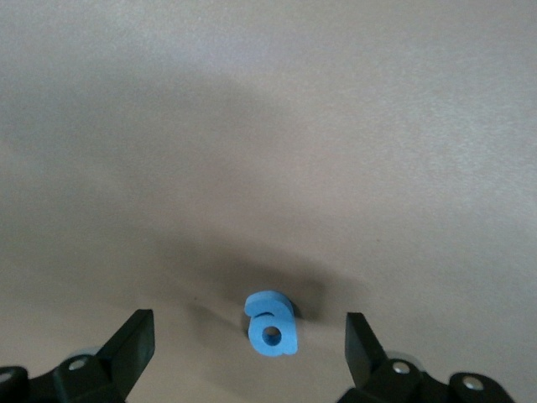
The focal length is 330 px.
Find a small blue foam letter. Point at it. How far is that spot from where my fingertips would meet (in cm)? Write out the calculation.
Where the fingertips would meet: pixel (250, 328), depth: about 16.4 cm
Small blue foam letter: pixel (273, 327), depth: about 16.6 cm
Ahead = object depth - fingertip depth = 16.6 - 16.4 = 0.2 cm
Right of the fingertips: about 1.1 cm
Down from the fingertips: about 0.0 cm
Straight-line distance = sqrt(ahead^2 + right^2 + down^2) = sqrt(0.2^2 + 1.1^2 + 0.0^2) = 1.1 cm
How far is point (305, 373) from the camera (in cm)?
17.4
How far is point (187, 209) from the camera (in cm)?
15.6
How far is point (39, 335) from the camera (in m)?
0.180
